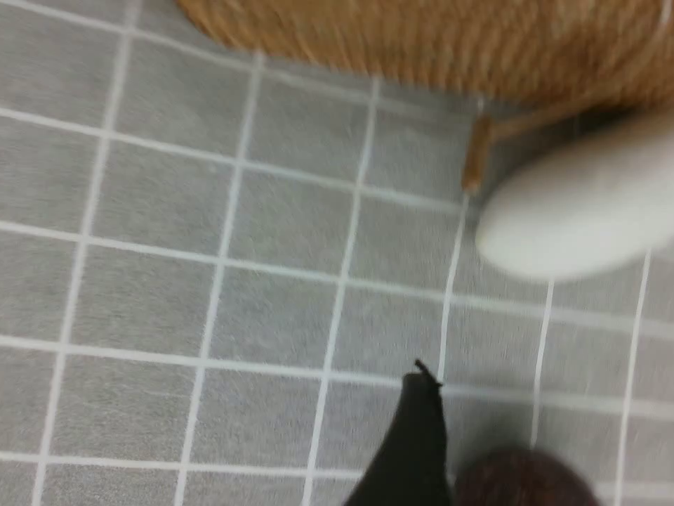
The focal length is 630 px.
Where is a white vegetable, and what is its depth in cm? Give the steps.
Position in the image: (638, 185)
Edges: (586, 138), (639, 256)
Apparent span = sqrt((639 - 586)^2 + (256 - 138)^2) = 129 px
True span ≈ 5.3 cm
Distance from the camera = focal length * true span / apparent span = 630 * 5.3 / 129 = 25.9 cm
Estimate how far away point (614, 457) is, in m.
0.30
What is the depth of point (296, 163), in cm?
25.7
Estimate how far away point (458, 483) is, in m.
0.27
